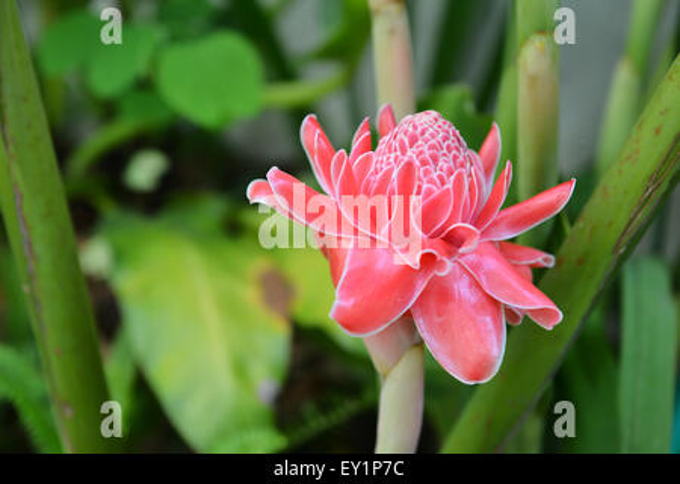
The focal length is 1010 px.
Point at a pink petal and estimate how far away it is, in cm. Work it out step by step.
Location: (461, 325)
Edge pixels: (438, 277), (487, 380)
Size in the image = sqrt((487 - 438)**2 + (380 - 277)**2) = 114 px
Real size ~ 5.2 cm
Depth = focal length * real size / size in the image = 1010 * 5.2 / 114 = 46.1 cm
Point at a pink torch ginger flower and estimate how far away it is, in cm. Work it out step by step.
Location: (442, 230)
Edge pixels: (302, 139), (550, 327)
Size in the image = sqrt((550 - 302)**2 + (327 - 139)**2) = 311 px
Real size ~ 14.5 cm
Depth = focal length * real size / size in the image = 1010 * 14.5 / 311 = 47.1 cm
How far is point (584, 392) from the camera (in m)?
0.691
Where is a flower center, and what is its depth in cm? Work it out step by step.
Location: (425, 148)
Edge pixels: (378, 144), (478, 158)
Size in the image = sqrt((478 - 378)**2 + (158 - 144)**2) = 101 px
Real size ~ 4.8 cm
Depth = focal length * real size / size in the image = 1010 * 4.8 / 101 = 48.0 cm
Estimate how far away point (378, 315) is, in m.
0.454
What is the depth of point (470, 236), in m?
0.462
